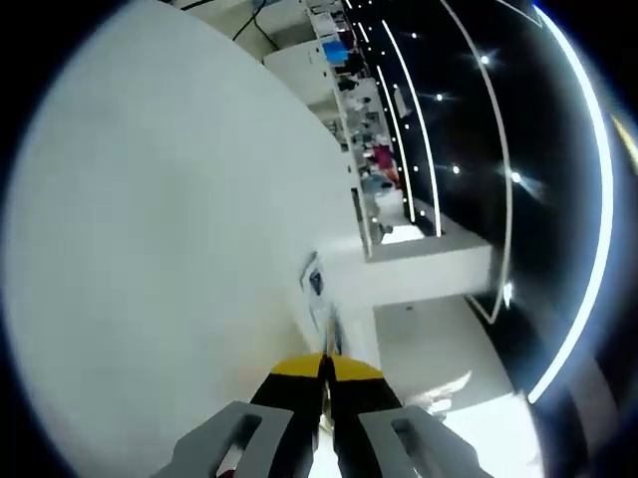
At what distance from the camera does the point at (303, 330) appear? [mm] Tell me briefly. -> Close to 172 millimeters.
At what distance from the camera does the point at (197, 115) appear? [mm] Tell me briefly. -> Close to 73 millimeters.
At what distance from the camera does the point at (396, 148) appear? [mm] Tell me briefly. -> Close to 5190 millimeters.
